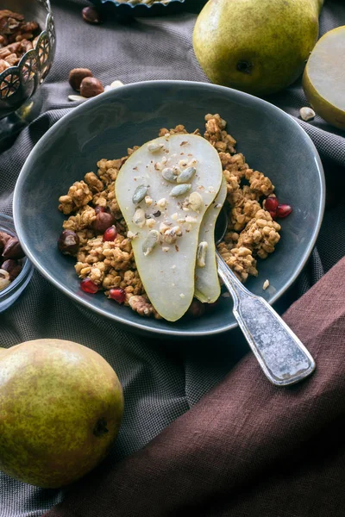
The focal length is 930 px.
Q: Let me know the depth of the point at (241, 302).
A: around 0.513m
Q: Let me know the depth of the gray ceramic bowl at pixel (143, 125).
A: around 0.610m
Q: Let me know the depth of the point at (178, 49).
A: around 0.693m
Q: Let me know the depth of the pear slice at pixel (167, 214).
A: around 0.551m
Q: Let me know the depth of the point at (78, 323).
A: around 0.565m
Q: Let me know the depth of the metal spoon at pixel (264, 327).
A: around 0.491m
